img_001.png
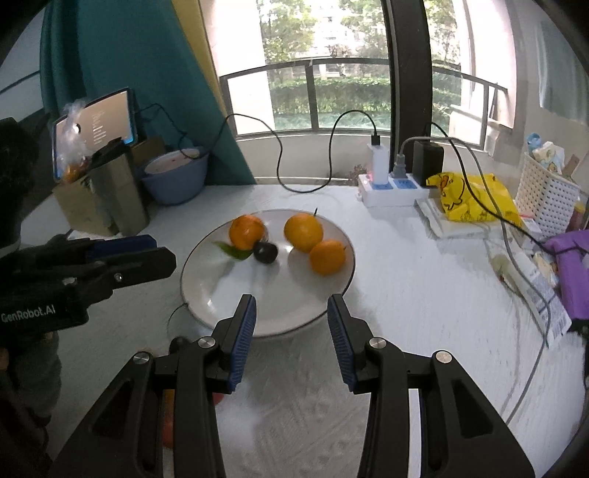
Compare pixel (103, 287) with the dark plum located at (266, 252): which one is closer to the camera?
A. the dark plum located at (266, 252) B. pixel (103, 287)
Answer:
B
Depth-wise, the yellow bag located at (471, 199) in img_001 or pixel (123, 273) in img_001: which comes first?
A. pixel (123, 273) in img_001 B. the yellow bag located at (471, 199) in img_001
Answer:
A
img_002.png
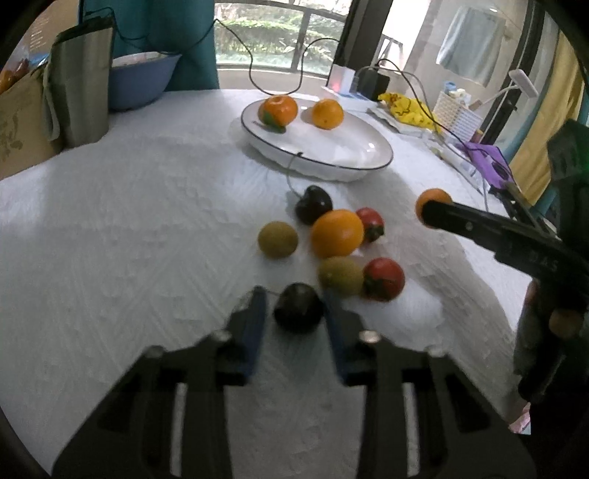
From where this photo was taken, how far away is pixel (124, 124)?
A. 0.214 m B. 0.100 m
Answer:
A
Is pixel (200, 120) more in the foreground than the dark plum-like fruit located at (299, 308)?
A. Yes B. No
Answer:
B
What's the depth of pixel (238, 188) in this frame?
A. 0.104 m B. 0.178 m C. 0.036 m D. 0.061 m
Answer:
B
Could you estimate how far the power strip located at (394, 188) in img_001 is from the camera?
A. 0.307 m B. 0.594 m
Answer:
A
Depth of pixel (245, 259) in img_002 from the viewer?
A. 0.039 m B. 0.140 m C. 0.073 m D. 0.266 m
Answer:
B
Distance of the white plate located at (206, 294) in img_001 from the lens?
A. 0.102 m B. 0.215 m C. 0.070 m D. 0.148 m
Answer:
B
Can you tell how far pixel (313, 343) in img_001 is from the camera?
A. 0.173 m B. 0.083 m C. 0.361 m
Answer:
A
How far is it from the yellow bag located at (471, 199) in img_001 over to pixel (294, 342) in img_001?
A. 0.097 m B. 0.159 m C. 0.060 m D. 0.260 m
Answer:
D
